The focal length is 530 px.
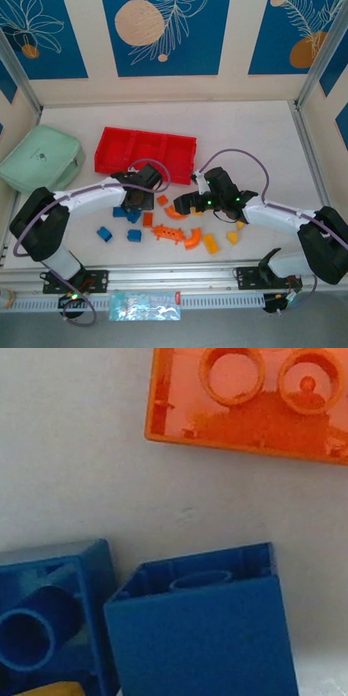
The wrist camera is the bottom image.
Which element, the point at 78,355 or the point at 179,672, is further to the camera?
the point at 78,355

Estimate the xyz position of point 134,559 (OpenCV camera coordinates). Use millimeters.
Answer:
(-9, 9, 127)

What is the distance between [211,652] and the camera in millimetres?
94

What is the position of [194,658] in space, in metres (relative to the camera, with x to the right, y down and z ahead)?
(0.004, 0.024, 0.094)

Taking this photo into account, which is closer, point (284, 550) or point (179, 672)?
point (179, 672)

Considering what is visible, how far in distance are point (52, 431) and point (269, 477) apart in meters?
0.05

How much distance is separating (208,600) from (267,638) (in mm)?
12

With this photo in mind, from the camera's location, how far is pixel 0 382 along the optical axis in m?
0.12

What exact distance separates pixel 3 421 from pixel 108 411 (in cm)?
2.5

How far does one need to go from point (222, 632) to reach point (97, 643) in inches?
1.05

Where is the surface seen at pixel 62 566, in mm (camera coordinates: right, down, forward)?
(-22, 9, 110)

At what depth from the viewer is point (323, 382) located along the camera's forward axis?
107 mm

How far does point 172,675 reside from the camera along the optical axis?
0.313ft

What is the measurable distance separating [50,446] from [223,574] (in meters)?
0.05

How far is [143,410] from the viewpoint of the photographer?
12.1 centimetres

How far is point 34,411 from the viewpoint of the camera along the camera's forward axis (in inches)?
4.93

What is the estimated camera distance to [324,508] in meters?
0.12

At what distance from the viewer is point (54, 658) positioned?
115 mm

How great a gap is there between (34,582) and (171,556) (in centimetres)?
3.1

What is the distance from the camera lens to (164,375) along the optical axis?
0.11m
